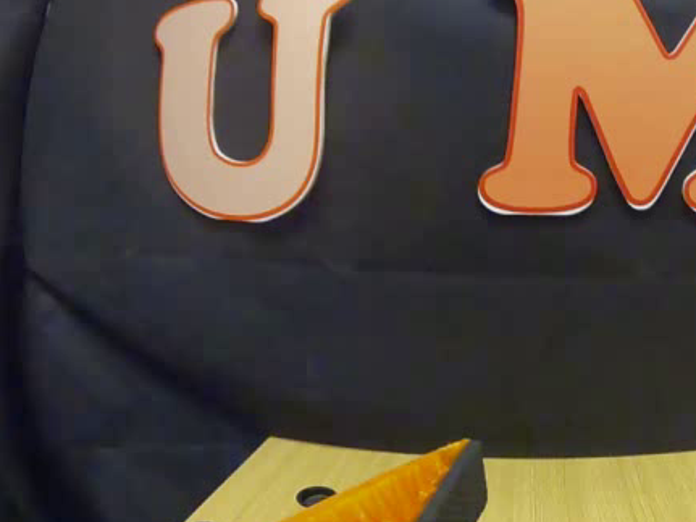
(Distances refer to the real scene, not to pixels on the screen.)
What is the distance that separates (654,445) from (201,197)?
72.8 cm

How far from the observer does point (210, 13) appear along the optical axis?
2.054 feet

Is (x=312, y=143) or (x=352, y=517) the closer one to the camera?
(x=352, y=517)

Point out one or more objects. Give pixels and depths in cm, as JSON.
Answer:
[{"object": "wooden table", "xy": [617, 511], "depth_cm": 52.3}]

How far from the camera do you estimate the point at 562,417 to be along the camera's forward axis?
2.029ft

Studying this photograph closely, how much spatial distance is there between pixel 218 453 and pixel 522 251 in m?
0.711

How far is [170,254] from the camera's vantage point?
30.43 inches

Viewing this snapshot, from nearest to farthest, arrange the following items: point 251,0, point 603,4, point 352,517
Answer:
point 352,517, point 603,4, point 251,0

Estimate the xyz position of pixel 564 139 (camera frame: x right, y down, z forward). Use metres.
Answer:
(0.221, -0.147, 0.494)

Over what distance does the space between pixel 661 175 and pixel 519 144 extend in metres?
0.160

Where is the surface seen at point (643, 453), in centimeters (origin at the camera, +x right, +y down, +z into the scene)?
(38.1, 32.2, 59.8)

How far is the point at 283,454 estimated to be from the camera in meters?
0.797

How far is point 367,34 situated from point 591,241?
0.377 m

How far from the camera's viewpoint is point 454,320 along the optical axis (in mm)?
622

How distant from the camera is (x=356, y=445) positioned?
0.764 m

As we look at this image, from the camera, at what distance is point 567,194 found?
0.509 meters

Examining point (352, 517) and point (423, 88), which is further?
point (423, 88)

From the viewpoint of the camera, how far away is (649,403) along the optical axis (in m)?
0.565
